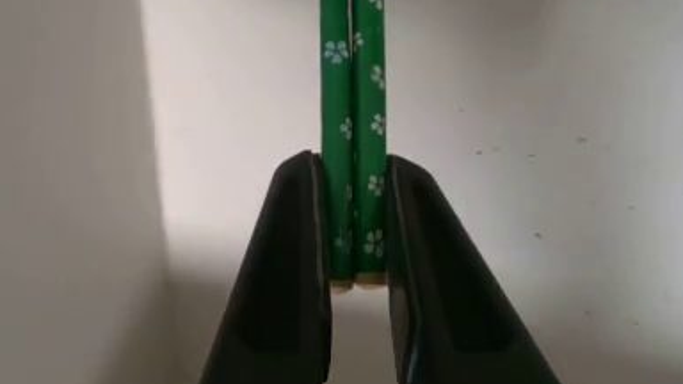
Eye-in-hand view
<question>So how far away from us is pixel (x=632, y=335) in this picture? (Unit: inches) Digits only.</question>
<answer>7.8</answer>
<question>Straight-line distance, pixel (x=570, y=176) to pixel (x=513, y=226)? (Unit: inches) Digits only.</question>
<answer>1.0</answer>
<question>What distance separates pixel (x=529, y=228) from the camera? (Unit: inches) Digits only.</question>
<answer>7.6</answer>
<question>What's the distance to pixel (x=239, y=153) from the camera position? (Unit: inches) Digits only.</question>
<answer>8.5</answer>
<question>What's the range from the camera to pixel (x=591, y=93)? (Unit: inches) Digits only.</question>
<answer>6.8</answer>
<question>Give the depth of pixel (x=559, y=141) relative to the camera. (Unit: inches) Digits only.</question>
<answer>7.1</answer>
<question>Determine whether pixel (x=570, y=176) is located at a distance greater than 10 inches from the camera.</question>
<answer>No</answer>
